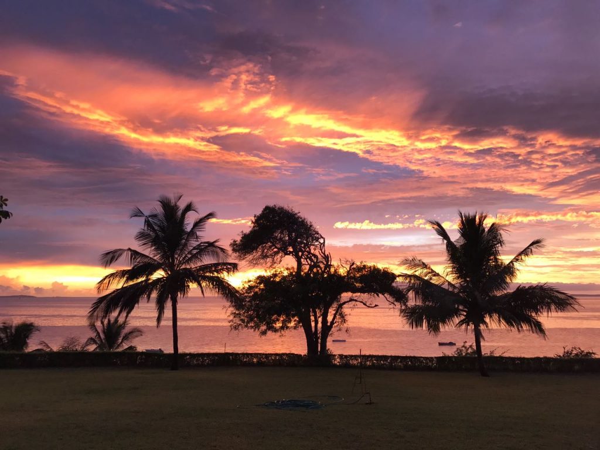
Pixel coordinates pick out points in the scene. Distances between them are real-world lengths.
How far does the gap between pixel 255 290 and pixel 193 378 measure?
8867 mm

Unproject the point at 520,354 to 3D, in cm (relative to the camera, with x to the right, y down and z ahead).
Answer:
(2725, 1600, 6106)

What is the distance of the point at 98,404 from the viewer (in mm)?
14461

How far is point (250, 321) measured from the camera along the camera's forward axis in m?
30.0

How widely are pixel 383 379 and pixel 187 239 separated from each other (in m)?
11.9

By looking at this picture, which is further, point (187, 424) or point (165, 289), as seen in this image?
point (165, 289)

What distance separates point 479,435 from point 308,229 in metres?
20.7

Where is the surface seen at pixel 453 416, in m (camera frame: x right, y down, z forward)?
(3.97, 4.95, 12.73)

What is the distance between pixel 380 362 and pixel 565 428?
47.9ft

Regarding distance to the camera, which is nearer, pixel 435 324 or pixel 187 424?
pixel 187 424

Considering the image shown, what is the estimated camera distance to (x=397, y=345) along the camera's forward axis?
254 ft

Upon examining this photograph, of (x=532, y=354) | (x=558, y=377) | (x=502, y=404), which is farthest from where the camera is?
(x=532, y=354)

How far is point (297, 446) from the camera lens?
9.63 meters

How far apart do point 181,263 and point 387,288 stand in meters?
11.7

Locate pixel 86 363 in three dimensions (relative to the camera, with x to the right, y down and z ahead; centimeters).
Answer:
(-1108, 719, 2558)

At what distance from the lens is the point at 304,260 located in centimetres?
3114

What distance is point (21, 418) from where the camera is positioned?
39.7ft

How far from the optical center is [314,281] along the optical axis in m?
27.9

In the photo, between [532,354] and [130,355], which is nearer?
[130,355]

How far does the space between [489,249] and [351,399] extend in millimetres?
12106

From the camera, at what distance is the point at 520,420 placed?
12430mm

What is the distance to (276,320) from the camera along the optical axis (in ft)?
97.4

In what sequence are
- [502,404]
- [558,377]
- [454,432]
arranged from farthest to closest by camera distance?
[558,377], [502,404], [454,432]
